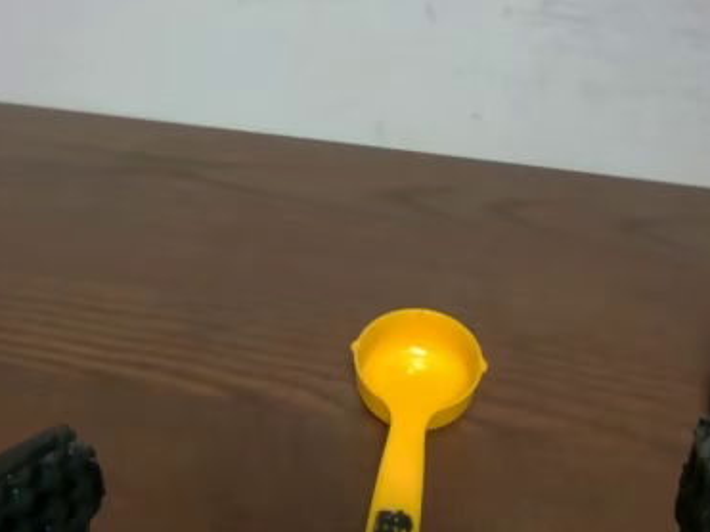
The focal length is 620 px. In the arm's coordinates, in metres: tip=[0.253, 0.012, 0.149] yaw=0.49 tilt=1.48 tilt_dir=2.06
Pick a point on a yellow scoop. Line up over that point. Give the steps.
Yellow scoop: pixel (421, 366)
Where the gripper would land: below the picture
Gap right in the picture: about 0.025 m
Gap up in the picture: about 0.186 m
Picture right, in the arm's axes = (cos(yaw), sin(yaw)) = (cos(0.49), sin(0.49)) = (0.882, 0.471)
Picture up, in the arm's axes = (-sin(yaw), cos(yaw)) = (-0.471, 0.882)
Move = gap right * picture right + gap up * picture up = 0.025 * (0.882, 0.471) + 0.186 * (-0.471, 0.882) = (-0.066, 0.176) m
Goal = tip + move = (0.253, 0.012) + (-0.066, 0.176) = (0.187, 0.188) m
Length of the move = sqrt((-0.066)^2 + 0.176^2) = 0.188 m
Already lined up (within 0.02 m)? 0.188 >= 0.02, so no
